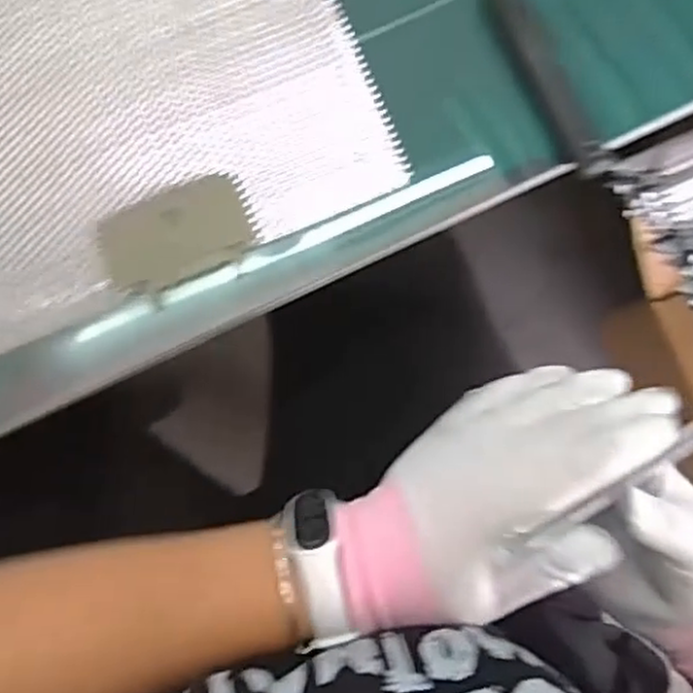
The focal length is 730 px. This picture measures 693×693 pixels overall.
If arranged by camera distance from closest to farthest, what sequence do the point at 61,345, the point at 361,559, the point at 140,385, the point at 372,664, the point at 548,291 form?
the point at 372,664, the point at 361,559, the point at 61,345, the point at 140,385, the point at 548,291

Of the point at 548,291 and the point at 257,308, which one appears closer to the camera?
the point at 257,308

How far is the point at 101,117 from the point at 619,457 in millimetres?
347

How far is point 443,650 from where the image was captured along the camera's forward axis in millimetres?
311

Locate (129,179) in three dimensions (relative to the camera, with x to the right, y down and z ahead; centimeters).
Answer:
(-13.0, -10.1, 42.9)

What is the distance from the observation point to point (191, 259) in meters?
0.422

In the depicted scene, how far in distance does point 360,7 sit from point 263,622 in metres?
0.964

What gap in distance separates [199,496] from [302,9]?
459 millimetres

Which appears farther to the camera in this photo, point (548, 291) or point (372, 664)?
point (548, 291)

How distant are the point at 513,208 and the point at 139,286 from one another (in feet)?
2.561

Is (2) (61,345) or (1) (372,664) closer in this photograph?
(1) (372,664)

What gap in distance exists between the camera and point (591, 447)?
331mm

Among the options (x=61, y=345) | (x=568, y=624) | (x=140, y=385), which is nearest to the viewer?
(x=61, y=345)

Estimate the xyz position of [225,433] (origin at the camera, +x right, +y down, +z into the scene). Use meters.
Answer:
(-0.175, 0.121, 1.044)

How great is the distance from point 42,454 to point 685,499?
1.693 ft

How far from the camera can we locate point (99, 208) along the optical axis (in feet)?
1.390

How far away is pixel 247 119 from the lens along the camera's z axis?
43.4 cm

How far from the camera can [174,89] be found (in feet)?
1.439

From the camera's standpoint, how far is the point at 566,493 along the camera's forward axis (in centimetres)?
32.3

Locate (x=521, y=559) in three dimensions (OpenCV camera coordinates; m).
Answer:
(0.074, 0.090, 0.318)

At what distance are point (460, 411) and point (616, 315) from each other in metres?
0.741

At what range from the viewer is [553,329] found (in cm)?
111.7

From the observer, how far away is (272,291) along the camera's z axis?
1.456 ft
